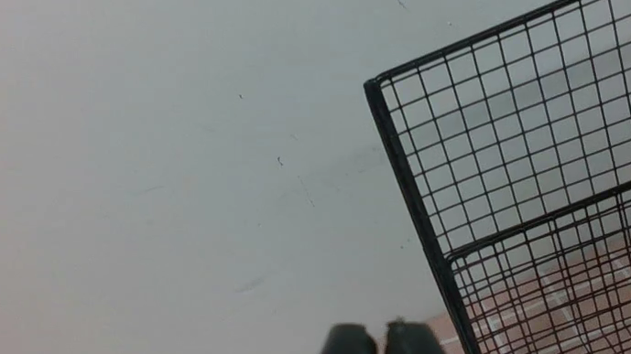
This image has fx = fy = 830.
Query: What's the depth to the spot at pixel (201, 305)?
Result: 55cm
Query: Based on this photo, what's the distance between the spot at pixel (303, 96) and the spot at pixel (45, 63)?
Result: 14cm
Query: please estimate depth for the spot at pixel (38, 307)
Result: 53cm
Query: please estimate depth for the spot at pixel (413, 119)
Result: 48cm
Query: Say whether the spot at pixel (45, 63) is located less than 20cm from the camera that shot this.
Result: No
